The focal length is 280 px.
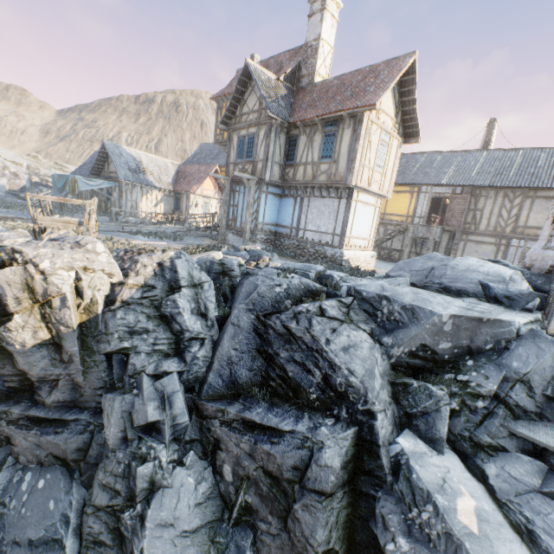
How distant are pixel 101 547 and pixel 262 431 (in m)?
4.83

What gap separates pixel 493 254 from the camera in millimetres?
17625

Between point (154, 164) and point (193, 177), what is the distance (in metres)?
3.77

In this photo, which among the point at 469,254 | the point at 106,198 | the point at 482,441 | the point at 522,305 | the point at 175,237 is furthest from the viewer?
the point at 106,198

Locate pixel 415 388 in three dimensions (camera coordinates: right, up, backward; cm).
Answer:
(409, -328, -816)

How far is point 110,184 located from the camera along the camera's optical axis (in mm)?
23031

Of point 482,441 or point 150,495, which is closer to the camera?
point 150,495

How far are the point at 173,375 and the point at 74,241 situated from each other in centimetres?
500

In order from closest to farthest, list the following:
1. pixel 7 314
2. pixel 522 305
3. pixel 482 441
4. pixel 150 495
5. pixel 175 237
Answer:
1. pixel 150 495
2. pixel 7 314
3. pixel 482 441
4. pixel 522 305
5. pixel 175 237

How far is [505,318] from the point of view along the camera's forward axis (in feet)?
27.5

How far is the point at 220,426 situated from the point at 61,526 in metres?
4.42

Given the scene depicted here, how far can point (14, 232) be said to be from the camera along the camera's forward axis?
8.66 m

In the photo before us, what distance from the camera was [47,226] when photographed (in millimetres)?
9258

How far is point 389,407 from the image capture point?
789 centimetres

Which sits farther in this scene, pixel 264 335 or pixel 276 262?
pixel 276 262

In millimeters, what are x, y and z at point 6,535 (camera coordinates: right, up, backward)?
(-6962, -6650, -7129)

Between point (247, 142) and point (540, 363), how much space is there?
16093 millimetres

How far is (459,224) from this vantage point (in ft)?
60.4

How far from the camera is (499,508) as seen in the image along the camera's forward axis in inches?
301

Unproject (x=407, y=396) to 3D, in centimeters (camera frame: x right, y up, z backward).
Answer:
(382, -352, -813)

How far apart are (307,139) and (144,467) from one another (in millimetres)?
14752

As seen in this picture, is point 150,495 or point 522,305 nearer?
point 150,495

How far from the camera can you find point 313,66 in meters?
16.3
